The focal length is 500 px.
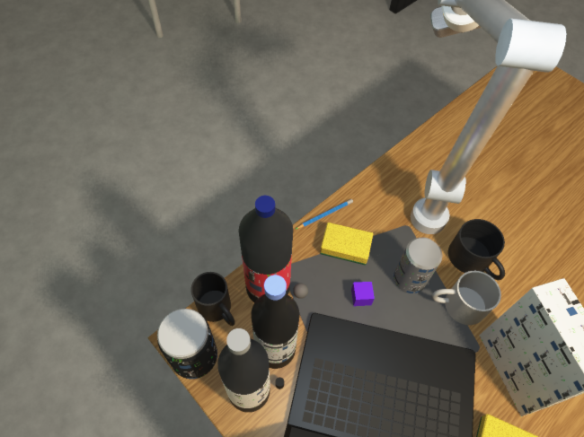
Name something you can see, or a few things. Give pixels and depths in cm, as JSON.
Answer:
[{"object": "bottle", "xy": [276, 322], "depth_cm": 74.6}, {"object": "mug", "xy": [479, 243], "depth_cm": 106.7}]

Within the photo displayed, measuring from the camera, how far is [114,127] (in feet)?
6.698

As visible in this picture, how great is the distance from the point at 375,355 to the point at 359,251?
0.206m

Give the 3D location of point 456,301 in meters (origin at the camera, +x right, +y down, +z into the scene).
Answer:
(0.306, 0.155, 0.941)

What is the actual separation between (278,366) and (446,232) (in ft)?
1.506

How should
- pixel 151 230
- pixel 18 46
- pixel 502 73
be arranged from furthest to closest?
pixel 18 46, pixel 151 230, pixel 502 73

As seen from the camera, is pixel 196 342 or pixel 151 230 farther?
pixel 151 230

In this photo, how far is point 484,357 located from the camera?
0.948 m

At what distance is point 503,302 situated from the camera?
39.56 inches

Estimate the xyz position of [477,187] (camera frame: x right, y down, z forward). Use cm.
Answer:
(42.1, -6.9, 114.4)

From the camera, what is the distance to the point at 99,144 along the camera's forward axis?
1995 mm

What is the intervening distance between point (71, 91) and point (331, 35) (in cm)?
121.0

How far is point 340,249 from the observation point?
1019mm

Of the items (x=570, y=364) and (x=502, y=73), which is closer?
(x=502, y=73)

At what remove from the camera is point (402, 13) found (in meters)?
2.456

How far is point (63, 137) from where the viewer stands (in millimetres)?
2008

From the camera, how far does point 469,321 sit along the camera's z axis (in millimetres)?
962

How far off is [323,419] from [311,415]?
0.022 meters
